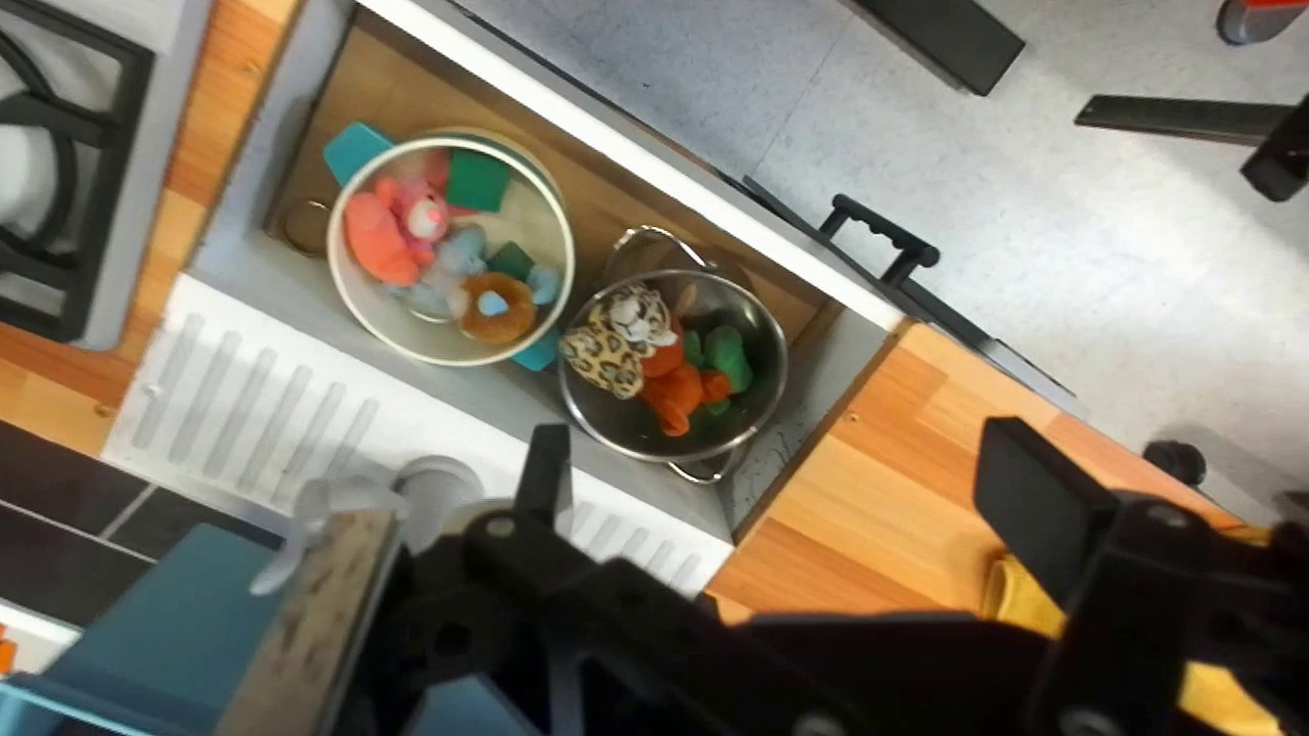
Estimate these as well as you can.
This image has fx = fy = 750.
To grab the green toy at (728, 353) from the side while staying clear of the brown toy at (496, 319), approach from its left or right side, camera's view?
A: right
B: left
A: right
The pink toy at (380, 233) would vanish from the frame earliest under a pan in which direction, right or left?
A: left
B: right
B: right
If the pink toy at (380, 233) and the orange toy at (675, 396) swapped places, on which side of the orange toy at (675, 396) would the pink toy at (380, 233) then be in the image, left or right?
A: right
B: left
A: right
